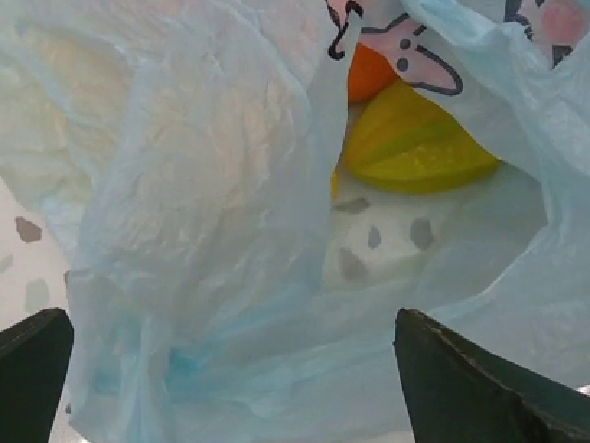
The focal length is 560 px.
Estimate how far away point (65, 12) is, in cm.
20.7
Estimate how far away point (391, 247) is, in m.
0.29
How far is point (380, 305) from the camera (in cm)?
28.6
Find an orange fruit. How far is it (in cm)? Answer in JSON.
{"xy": [372, 72], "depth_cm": 27.7}
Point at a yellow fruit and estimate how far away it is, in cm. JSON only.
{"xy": [404, 147], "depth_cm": 27.3}
